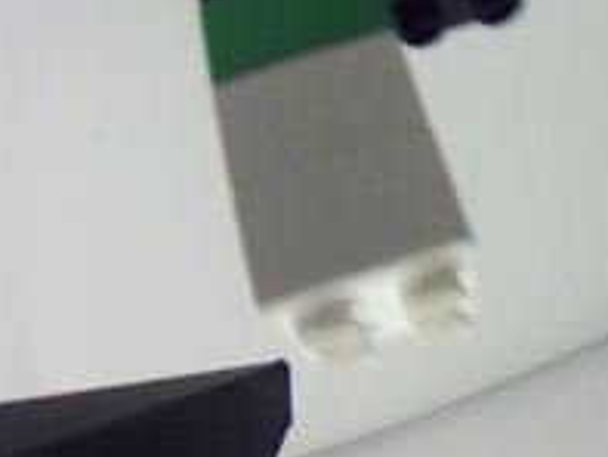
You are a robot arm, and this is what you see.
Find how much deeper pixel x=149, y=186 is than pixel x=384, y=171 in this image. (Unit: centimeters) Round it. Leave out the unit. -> 10
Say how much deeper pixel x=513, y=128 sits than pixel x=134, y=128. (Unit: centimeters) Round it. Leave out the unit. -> 5
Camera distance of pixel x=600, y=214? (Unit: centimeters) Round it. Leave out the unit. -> 32
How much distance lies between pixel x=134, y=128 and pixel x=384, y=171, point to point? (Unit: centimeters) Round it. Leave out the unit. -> 9
